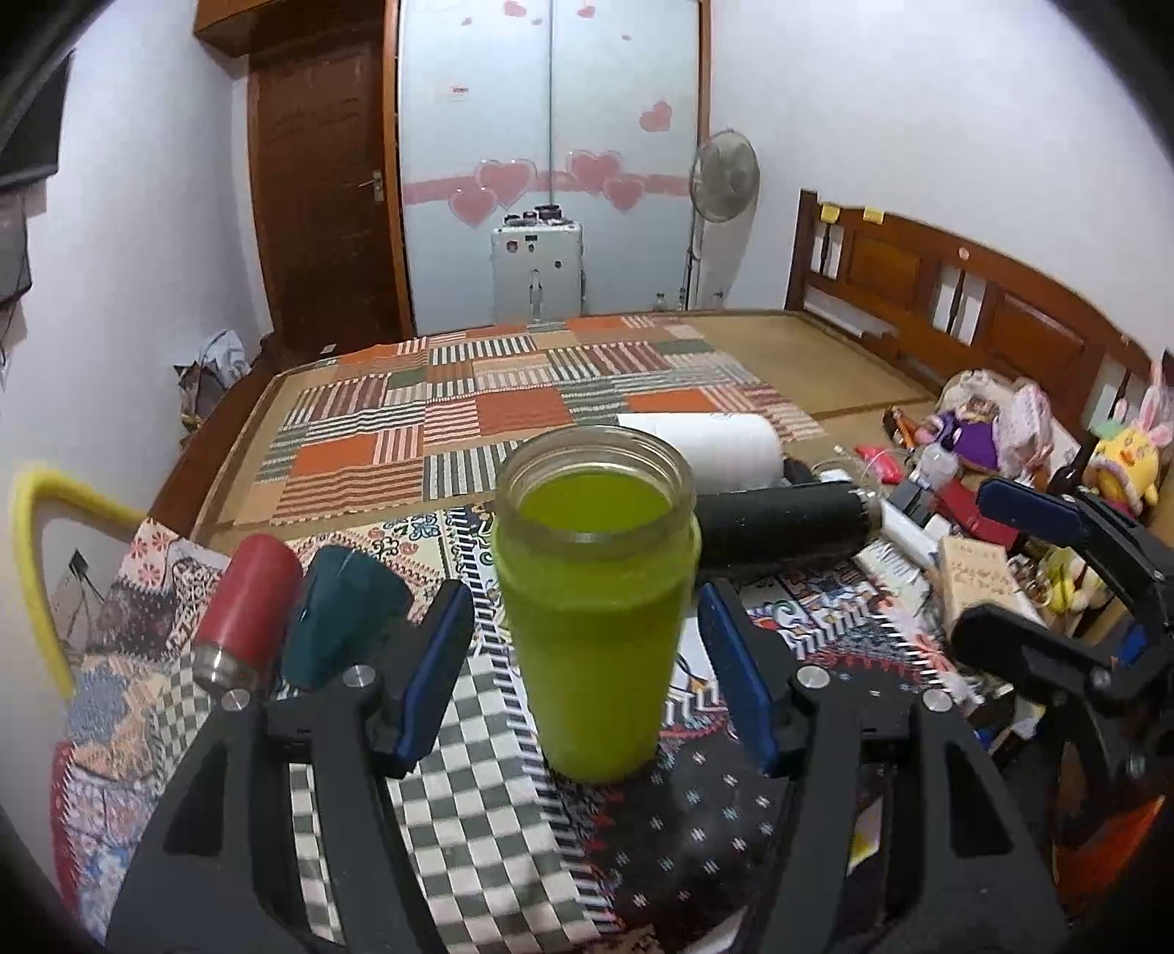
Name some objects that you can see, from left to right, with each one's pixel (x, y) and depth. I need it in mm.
red bottle: [238, 641], 203 mm
wooden door: [320, 186], 1838 mm
white suitcase: [537, 266], 1666 mm
black cylinder: [750, 533], 281 mm

